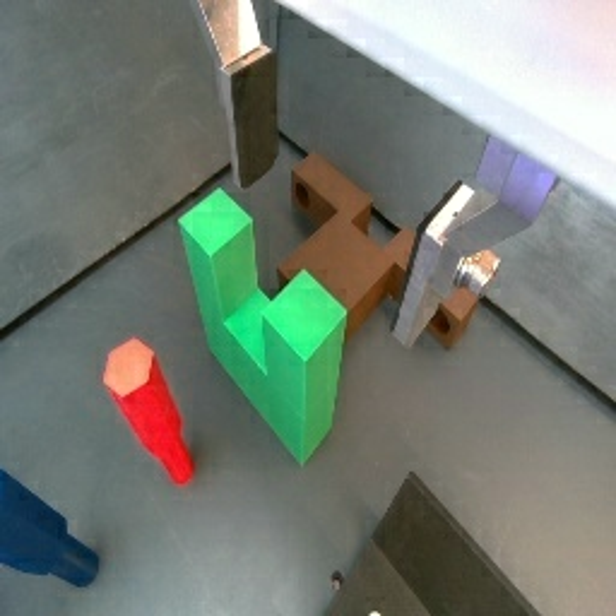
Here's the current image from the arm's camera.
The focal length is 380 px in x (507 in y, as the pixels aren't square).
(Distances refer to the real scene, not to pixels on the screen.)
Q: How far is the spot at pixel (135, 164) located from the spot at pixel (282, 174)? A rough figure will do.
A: about 14 centimeters
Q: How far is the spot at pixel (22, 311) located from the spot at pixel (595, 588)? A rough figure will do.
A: about 42 centimeters
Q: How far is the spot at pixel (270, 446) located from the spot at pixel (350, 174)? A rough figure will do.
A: about 22 centimeters
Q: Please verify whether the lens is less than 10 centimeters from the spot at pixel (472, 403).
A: no
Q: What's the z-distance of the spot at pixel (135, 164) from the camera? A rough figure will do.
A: about 34 centimeters
